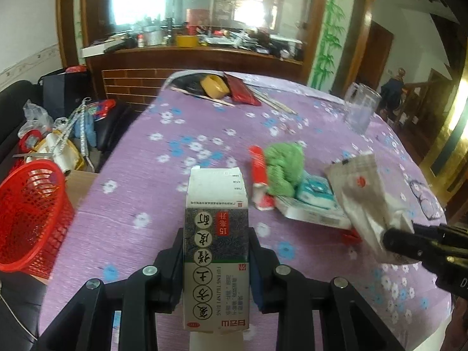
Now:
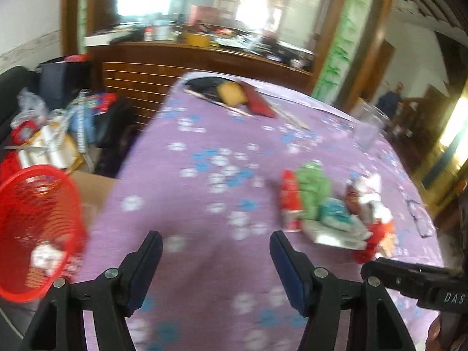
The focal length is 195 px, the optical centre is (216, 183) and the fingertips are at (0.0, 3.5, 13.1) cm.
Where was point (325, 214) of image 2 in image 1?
[301, 190]
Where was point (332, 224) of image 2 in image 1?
[310, 201]
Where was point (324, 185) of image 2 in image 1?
[295, 158]
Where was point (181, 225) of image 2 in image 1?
[150, 203]
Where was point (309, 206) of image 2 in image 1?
[280, 181]
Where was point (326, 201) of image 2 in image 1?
[304, 178]
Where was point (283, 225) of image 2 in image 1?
[254, 203]
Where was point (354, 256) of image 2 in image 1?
[339, 235]
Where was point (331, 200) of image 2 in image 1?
[310, 177]
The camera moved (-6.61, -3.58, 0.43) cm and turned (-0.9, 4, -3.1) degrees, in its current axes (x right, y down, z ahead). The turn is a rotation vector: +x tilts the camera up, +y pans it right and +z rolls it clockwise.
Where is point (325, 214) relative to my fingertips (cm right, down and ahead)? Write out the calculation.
Same point in image 1: (301, 190)
Lens distortion: too large to triangulate
Depth by eye ≈ 26.2 cm
Right of the camera ≈ 16.6 cm
Down from the camera ≈ 4.8 cm
Offset = (right, down, depth) − fingertips = (16.6, 4.8, 26.2) − (0.0, 3.5, 13.1) = (16.6, 1.3, 13.1) cm
Would closing now pinch that exact spot? no
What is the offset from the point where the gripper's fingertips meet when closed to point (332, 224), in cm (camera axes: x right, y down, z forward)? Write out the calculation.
Same point in image 1: (310, 201)
Lens distortion: too large to triangulate
Depth by eye ≈ 25.3 cm
Right of the camera ≈ 17.6 cm
Down from the camera ≈ 6.3 cm
Offset = (right, down, depth) − fingertips = (17.6, 6.3, 25.3) − (0.0, 3.5, 13.1) = (17.6, 2.8, 12.2) cm
Would closing now pinch that exact spot? no
